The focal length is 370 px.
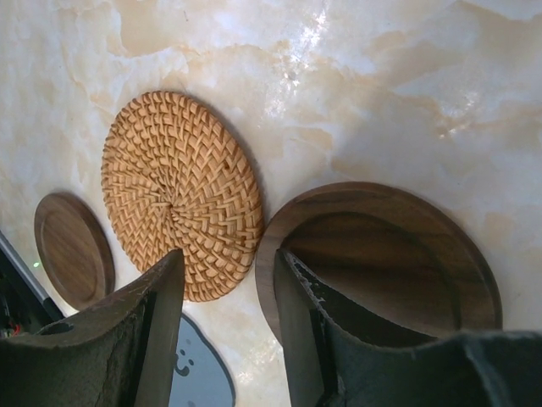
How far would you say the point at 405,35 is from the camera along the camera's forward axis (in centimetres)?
11.6

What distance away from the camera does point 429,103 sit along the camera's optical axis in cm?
11.7

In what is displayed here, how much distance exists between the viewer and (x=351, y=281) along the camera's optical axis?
13.8 centimetres

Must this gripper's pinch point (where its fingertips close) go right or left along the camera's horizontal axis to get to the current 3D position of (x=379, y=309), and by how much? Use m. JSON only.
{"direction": "right", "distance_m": 0.056}

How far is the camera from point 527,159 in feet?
0.36

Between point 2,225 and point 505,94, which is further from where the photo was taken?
point 2,225

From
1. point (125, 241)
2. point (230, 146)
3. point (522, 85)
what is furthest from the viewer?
point (125, 241)

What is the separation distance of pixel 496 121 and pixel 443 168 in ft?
0.06

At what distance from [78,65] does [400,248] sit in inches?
7.67

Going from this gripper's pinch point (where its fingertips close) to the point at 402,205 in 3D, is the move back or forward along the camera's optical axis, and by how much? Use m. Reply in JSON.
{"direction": "back", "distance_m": 0.025}

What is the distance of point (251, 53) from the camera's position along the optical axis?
144mm

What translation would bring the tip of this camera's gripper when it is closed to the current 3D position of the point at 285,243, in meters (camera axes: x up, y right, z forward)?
(0.005, 0.022, 0.002)

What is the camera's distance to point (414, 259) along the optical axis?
0.12 metres

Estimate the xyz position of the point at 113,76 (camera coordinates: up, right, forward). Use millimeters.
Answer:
(67, -83, 187)

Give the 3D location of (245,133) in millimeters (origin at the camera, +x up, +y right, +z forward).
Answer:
(29, -11, 154)

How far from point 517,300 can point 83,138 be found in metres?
0.23

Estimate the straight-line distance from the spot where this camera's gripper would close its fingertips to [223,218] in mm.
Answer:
23

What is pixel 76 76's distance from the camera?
20.4 centimetres

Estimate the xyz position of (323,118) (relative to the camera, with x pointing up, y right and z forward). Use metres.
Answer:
(0.031, 0.019, 0.136)

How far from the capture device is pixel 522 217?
4.43 inches

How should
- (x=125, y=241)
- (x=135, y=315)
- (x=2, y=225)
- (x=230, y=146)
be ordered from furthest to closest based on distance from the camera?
(x=2, y=225)
(x=125, y=241)
(x=230, y=146)
(x=135, y=315)

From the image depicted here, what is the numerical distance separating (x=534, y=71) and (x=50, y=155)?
0.26m

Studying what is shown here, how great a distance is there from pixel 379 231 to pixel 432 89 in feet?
0.16

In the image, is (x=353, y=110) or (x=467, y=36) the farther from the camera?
(x=353, y=110)

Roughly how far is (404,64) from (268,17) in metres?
0.05

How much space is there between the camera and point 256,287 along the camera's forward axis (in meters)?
0.17
